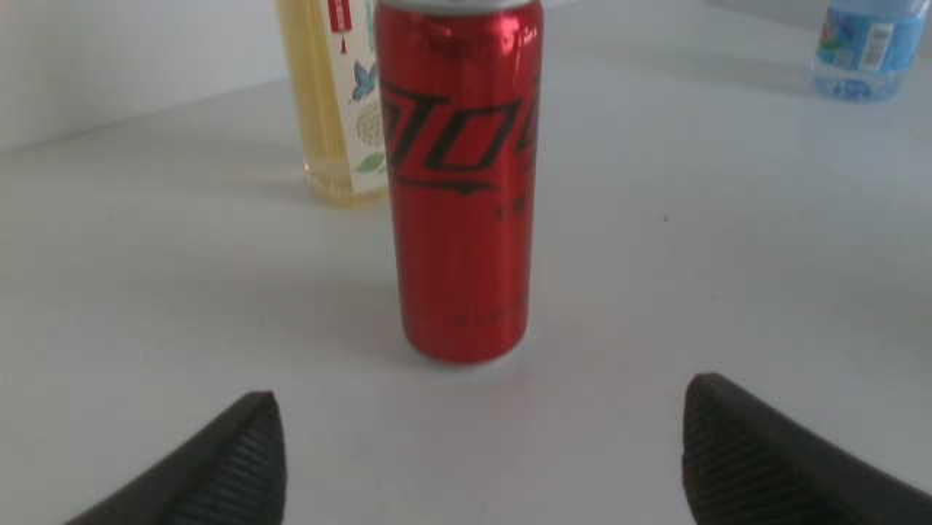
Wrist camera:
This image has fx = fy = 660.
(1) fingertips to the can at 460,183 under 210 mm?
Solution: Yes.
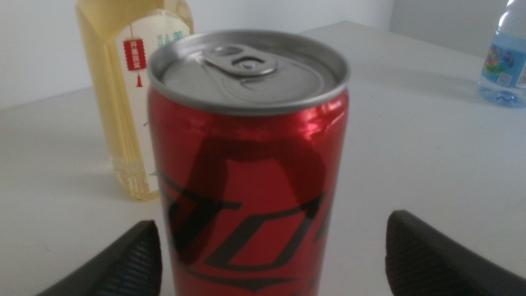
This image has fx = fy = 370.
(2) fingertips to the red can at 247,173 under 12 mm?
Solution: No.
